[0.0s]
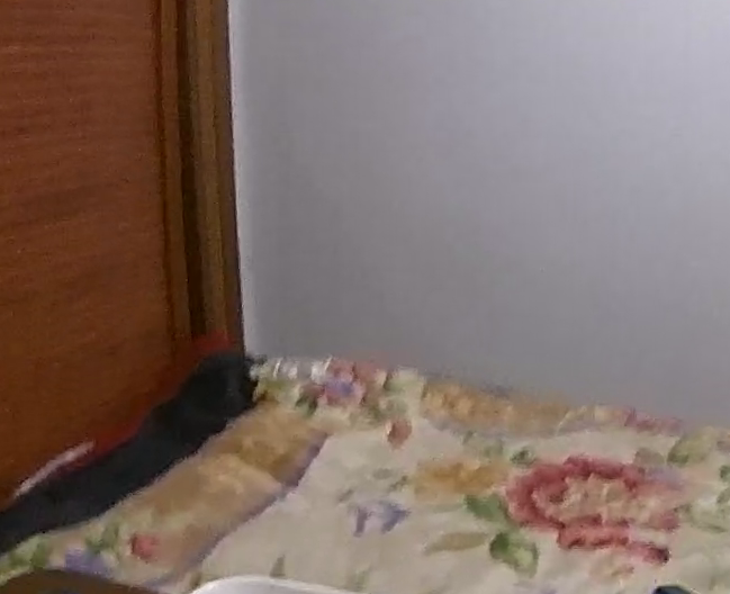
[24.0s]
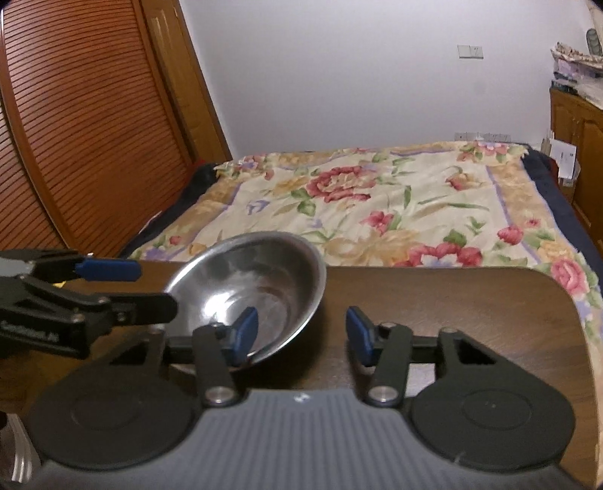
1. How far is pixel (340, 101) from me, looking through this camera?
~1.73 meters.
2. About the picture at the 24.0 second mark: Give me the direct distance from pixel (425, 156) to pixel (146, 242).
~1.12 meters.
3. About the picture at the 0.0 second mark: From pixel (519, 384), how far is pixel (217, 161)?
~1.06 meters.
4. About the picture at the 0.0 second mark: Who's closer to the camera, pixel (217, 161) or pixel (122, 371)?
Pixel (122, 371).
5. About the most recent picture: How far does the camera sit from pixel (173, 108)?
~1.08 meters.
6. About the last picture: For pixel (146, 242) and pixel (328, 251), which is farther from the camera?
Pixel (146, 242).
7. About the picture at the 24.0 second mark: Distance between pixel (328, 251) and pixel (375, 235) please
~0.13 meters.
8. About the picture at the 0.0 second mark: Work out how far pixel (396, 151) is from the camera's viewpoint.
~2.29 meters.
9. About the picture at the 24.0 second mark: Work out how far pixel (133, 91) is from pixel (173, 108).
~0.23 meters.
